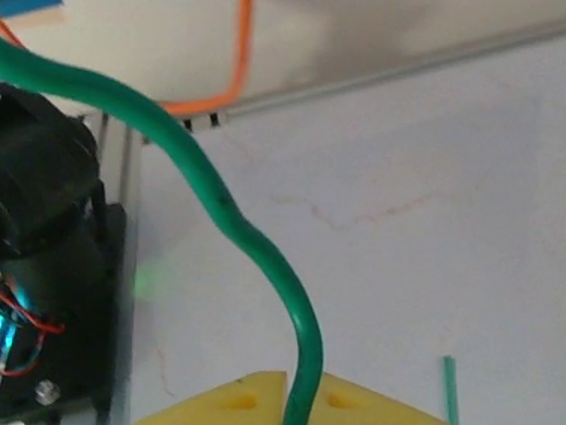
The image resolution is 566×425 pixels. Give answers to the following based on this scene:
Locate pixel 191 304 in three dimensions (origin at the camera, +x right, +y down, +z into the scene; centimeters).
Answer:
(-6.1, 6.1, 39.9)

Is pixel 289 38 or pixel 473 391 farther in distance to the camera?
pixel 289 38

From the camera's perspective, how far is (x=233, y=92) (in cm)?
68.0

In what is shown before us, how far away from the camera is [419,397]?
311mm

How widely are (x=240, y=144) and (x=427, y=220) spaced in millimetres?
208

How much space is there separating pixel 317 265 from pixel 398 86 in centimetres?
25.9

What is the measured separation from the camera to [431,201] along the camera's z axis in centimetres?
43.4

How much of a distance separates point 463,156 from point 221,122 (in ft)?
0.891

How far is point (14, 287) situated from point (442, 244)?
10.99 inches

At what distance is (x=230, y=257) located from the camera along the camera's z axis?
428 mm

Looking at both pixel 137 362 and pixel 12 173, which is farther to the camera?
pixel 137 362

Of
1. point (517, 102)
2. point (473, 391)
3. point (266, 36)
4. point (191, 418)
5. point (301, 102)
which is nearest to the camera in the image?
point (191, 418)

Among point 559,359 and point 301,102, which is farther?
point 301,102

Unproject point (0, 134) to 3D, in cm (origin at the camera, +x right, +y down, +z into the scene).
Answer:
(-16.0, -4.4, 33.2)

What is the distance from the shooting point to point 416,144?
49.8 centimetres

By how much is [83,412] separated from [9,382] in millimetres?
54

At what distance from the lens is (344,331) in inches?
13.98

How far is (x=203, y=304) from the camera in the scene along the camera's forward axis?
1.302 feet

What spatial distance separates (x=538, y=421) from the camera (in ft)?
0.942

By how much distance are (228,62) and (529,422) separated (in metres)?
0.500

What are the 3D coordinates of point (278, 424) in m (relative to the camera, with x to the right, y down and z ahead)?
(-0.001, 0.026, 0.074)

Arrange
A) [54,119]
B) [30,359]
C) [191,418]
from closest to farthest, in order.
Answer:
[191,418]
[54,119]
[30,359]

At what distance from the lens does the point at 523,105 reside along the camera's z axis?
513mm
